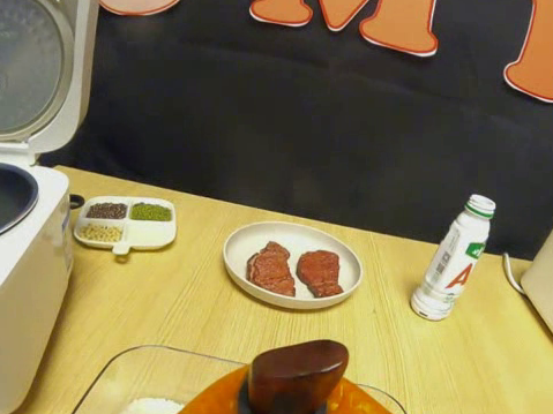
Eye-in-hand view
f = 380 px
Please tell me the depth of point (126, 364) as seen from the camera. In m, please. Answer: Approximately 0.315m
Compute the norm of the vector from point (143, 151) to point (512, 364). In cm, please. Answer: Approximately 84.2cm
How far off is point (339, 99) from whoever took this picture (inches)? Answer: Approximately 26.9in
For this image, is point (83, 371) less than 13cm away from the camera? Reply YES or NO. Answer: NO
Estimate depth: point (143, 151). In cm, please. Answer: Approximately 80.5cm
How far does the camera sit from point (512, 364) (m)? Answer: Approximately 0.368m
